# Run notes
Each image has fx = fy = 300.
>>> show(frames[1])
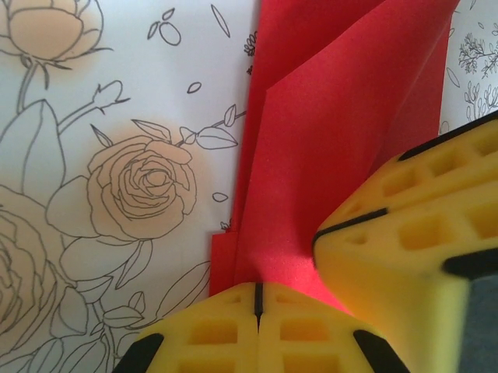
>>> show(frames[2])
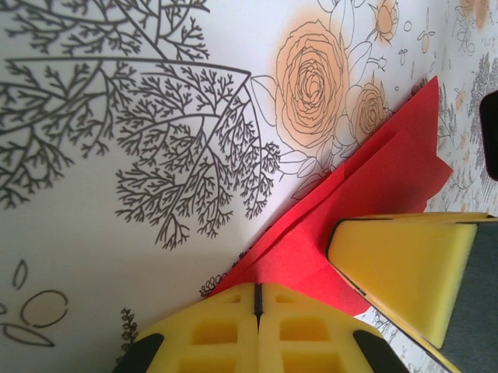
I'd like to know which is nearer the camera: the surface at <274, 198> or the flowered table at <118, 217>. The flowered table at <118, 217>
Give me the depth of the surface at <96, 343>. Approx. 64 mm
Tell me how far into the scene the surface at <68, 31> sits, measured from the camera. Approx. 50 mm
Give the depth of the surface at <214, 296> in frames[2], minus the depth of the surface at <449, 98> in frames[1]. -56 mm
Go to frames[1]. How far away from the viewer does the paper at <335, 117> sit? Approx. 94 mm
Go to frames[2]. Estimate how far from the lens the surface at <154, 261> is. Approx. 70 mm
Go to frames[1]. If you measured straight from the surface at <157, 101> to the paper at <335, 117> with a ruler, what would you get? Approx. 53 mm
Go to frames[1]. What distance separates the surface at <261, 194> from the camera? Approx. 88 mm
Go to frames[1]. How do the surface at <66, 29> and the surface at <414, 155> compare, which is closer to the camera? The surface at <66, 29>
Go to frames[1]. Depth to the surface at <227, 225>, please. Approx. 88 mm
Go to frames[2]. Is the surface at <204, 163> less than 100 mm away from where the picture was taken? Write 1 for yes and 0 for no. 1
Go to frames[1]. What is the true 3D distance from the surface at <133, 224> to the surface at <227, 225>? Approx. 26 mm
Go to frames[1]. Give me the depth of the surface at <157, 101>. Approx. 74 mm
